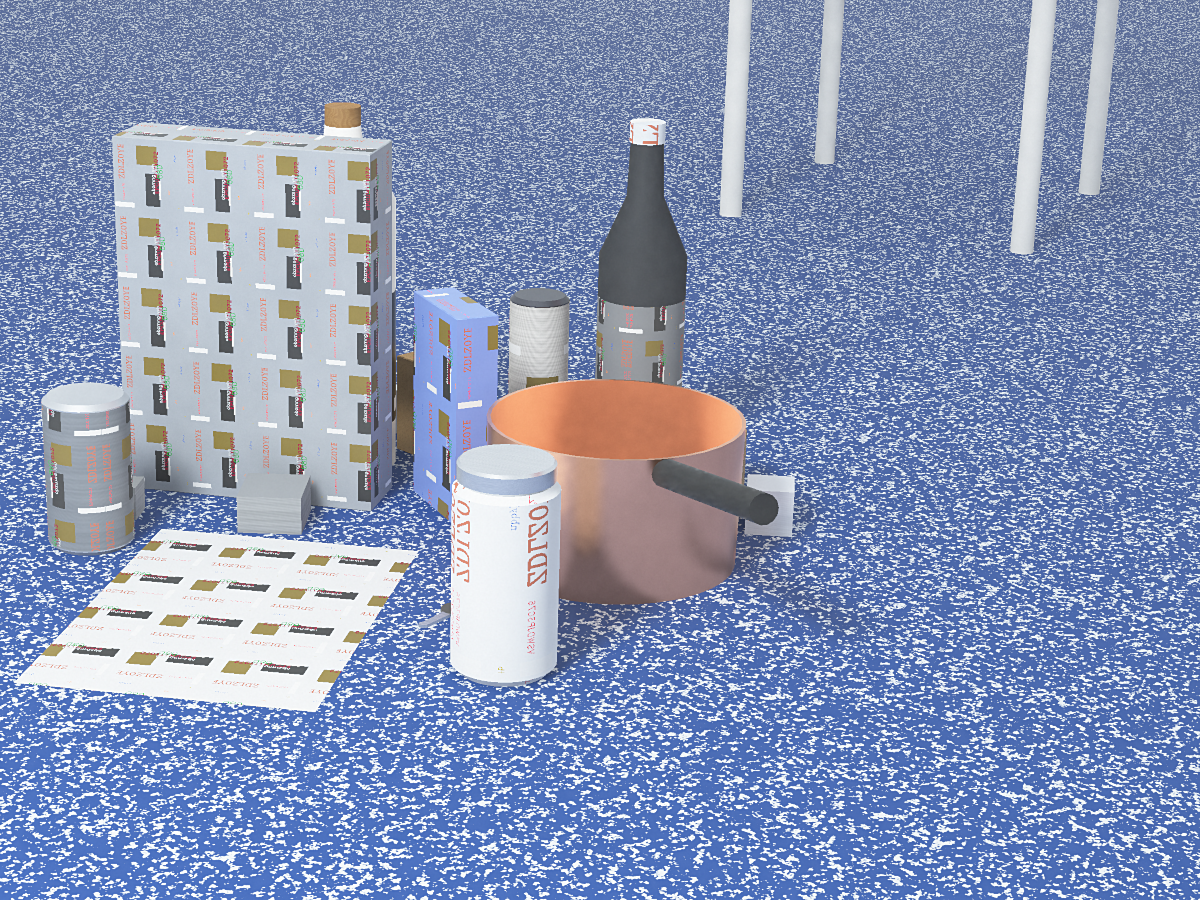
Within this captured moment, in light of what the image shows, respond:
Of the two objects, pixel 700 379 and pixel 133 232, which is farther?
pixel 700 379

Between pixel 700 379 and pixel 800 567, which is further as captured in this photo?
pixel 700 379

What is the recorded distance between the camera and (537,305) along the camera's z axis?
2.00 m

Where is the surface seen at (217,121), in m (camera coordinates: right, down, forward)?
(-0.572, -0.491, 3.409)

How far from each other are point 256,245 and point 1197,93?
2489 millimetres

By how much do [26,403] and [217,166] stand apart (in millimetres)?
426

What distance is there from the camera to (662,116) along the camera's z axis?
11.654 feet

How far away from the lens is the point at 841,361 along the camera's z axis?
2320 millimetres

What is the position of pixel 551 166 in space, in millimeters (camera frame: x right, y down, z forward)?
(-68, -395, 3175)

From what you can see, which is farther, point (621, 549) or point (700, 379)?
point (700, 379)

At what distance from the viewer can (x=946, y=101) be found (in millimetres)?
3751

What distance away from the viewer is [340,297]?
71.55 inches

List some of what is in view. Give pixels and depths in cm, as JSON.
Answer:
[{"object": "box", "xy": [256, 308], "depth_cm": 183.5}, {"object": "jar", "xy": [505, 564], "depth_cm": 152.5}]

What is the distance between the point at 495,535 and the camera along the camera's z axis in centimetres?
151.8

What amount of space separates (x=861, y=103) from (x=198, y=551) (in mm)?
2167

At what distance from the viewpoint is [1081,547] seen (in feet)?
6.05

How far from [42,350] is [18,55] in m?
1.79

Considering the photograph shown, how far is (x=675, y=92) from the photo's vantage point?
3.76 metres
